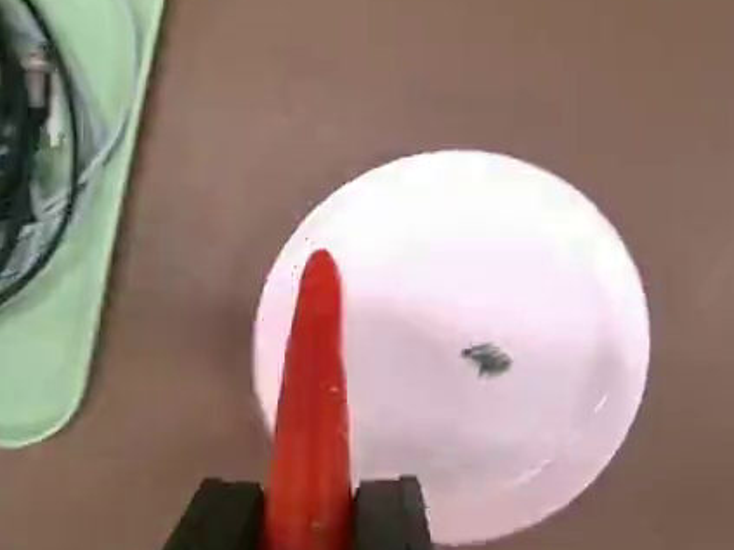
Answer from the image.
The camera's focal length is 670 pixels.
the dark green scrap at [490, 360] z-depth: 32.7 centimetres
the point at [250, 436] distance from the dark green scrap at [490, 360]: 12.3 centimetres
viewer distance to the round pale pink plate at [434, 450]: 32.5 centimetres
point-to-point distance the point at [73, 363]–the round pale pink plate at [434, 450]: 17.9 centimetres
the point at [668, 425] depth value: 34.0 centimetres
